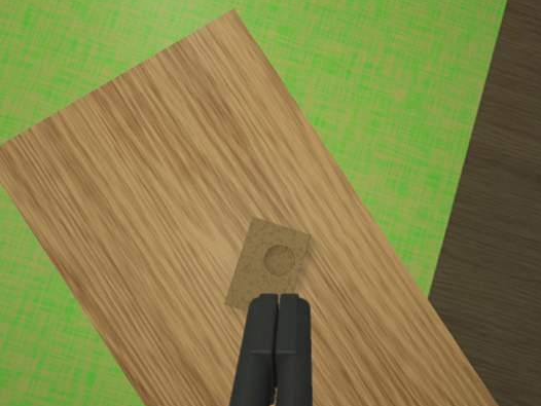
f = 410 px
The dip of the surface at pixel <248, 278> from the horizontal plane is 0°.
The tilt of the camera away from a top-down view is 6°.
